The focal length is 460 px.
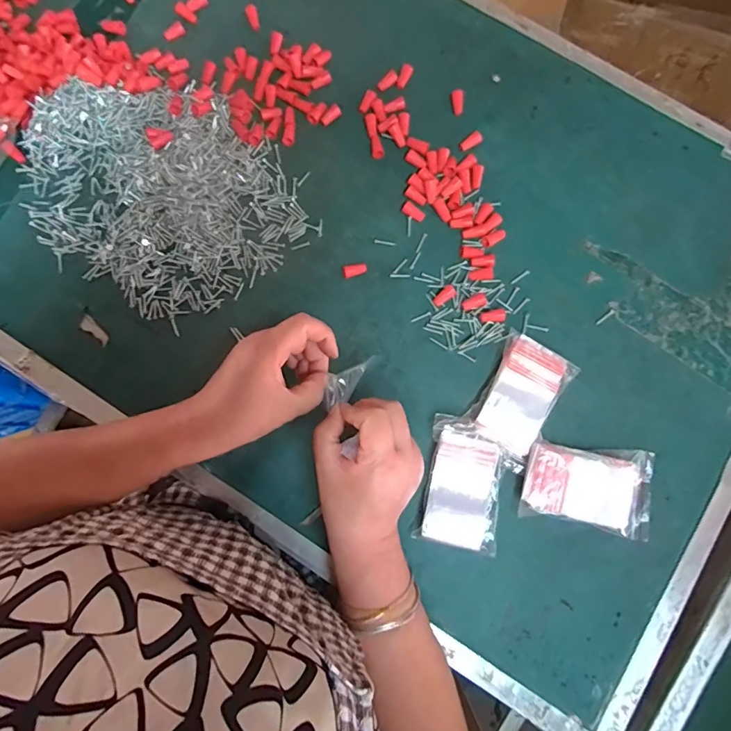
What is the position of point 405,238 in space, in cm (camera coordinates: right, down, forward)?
(4.0, -12.6, 45.8)

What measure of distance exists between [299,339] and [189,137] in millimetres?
279

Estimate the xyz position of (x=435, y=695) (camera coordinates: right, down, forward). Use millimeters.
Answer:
(52, 246, 344)

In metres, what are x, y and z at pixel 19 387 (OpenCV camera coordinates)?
(-0.757, 0.048, 1.005)

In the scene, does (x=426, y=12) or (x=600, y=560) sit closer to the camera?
(x=600, y=560)

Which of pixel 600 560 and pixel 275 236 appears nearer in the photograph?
pixel 600 560

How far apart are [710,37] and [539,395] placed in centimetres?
80.0

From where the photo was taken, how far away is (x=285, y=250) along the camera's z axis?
0.459 meters

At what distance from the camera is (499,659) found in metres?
0.394

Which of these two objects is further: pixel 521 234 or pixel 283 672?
pixel 521 234

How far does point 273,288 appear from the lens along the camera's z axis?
45.2cm

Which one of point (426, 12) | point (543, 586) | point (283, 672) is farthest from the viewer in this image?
point (426, 12)

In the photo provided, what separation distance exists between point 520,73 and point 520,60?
0.015m

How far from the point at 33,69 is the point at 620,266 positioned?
62.2cm

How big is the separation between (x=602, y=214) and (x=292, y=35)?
38.2 cm

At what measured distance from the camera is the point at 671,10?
785 mm

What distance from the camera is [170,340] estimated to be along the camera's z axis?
0.443 meters

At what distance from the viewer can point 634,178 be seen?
47.5 centimetres

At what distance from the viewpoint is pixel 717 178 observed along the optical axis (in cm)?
47.9

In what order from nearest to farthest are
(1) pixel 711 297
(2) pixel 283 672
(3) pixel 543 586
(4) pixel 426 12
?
(2) pixel 283 672
(3) pixel 543 586
(1) pixel 711 297
(4) pixel 426 12

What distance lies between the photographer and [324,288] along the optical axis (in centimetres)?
45.3

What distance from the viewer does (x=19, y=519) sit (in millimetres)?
309

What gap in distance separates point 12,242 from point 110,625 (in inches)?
16.51
